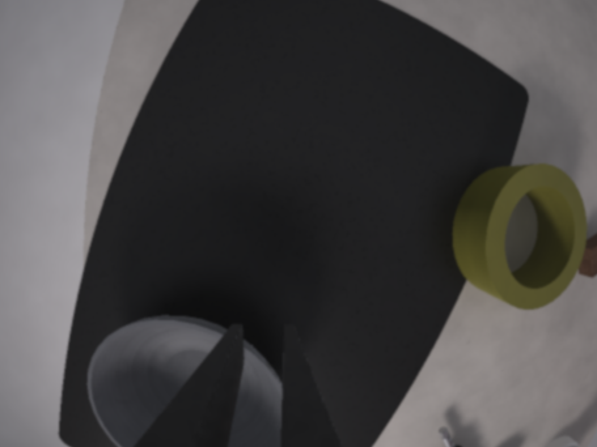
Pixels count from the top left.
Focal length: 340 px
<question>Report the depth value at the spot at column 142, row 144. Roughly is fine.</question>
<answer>around 23 centimetres</answer>
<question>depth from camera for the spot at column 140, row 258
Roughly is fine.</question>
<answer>around 24 centimetres</answer>
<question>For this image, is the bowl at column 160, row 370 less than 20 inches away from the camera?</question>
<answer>yes</answer>
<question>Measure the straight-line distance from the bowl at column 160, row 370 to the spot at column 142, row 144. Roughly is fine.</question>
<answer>around 18 centimetres</answer>
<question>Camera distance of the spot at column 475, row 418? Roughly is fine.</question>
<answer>around 27 centimetres</answer>
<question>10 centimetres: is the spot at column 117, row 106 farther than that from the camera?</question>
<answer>yes</answer>
